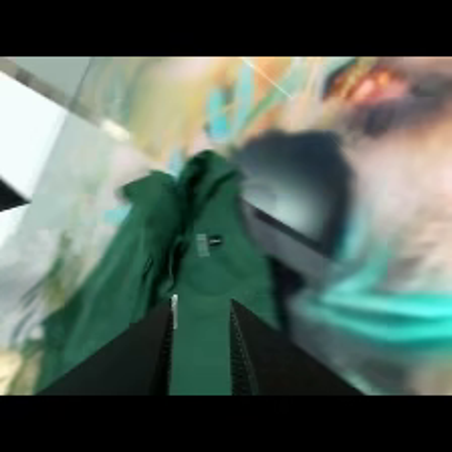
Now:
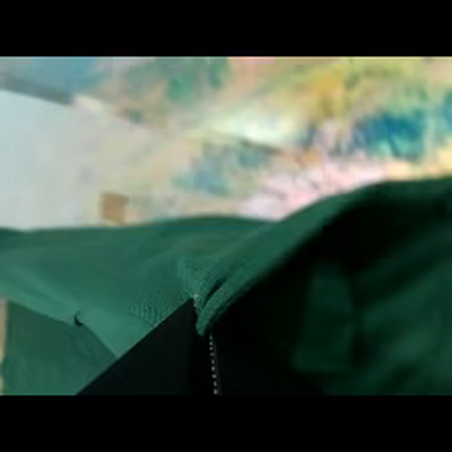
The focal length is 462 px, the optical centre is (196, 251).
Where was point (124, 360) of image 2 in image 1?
on the gripper
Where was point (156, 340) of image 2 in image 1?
on the gripper
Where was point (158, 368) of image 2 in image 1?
on the gripper
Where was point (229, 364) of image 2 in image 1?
on the gripper
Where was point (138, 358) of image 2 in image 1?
on the gripper
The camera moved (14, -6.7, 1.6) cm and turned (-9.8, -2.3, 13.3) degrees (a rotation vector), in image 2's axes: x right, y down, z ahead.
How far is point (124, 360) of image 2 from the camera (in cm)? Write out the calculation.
In image 1: it moves with the camera, so can't triangulate
Depth by eye: about 11.4 cm
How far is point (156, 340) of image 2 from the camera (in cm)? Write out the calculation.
In image 1: it moves with the camera, so can't triangulate
Depth by eye: about 12.7 cm
